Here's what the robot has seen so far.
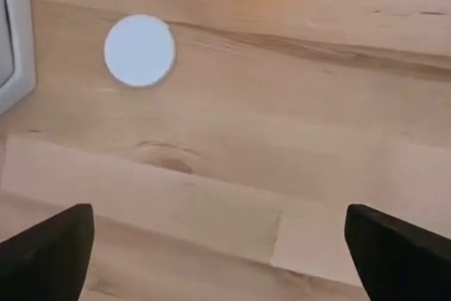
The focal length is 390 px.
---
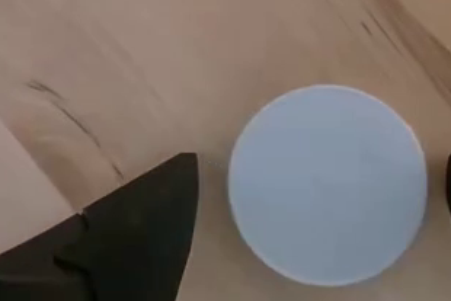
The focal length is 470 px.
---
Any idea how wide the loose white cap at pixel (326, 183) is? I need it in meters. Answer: 0.044 m
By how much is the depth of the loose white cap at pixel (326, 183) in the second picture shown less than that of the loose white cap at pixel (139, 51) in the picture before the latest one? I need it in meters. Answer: 0.142 m
